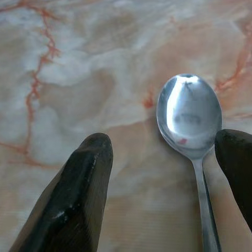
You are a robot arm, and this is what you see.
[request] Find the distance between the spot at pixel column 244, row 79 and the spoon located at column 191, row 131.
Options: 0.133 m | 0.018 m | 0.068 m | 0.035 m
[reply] 0.068 m
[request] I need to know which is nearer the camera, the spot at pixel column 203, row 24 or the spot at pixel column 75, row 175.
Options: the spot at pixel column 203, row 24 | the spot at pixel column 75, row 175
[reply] the spot at pixel column 75, row 175
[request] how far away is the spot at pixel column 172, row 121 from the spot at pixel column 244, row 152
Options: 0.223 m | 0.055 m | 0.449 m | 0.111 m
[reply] 0.055 m
